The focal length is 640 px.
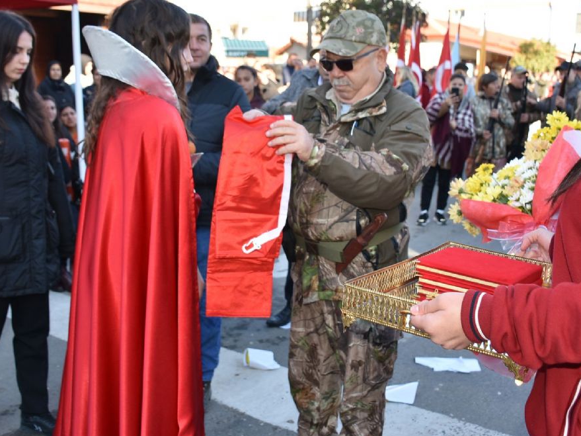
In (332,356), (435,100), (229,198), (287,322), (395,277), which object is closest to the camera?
(395,277)

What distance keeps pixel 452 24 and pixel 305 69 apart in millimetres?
31015

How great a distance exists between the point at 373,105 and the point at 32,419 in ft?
8.28

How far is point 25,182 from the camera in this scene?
129 inches

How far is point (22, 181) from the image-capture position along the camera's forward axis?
129 inches

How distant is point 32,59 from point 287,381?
2495mm

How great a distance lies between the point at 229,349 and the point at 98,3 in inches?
435

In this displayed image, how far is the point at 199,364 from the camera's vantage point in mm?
2373

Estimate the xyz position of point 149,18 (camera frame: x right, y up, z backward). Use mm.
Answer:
(-516, 732, -2326)

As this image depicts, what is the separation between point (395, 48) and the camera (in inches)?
1156

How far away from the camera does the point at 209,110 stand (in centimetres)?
364

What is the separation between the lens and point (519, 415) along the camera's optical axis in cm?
385

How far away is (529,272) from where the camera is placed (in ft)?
5.75

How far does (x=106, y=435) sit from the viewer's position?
7.25 ft

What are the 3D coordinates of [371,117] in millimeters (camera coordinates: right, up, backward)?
(350, 432, -2729)

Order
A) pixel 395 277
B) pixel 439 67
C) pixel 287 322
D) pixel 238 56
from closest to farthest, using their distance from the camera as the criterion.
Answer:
pixel 395 277 → pixel 287 322 → pixel 439 67 → pixel 238 56

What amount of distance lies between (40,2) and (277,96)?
287 centimetres

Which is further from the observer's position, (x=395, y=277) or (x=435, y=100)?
(x=435, y=100)

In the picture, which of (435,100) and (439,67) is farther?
(439,67)

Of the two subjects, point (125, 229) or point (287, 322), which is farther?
point (287, 322)

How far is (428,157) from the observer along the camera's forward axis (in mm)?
2732

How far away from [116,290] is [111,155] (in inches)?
18.2

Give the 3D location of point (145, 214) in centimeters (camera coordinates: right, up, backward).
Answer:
(-50, 1, -218)
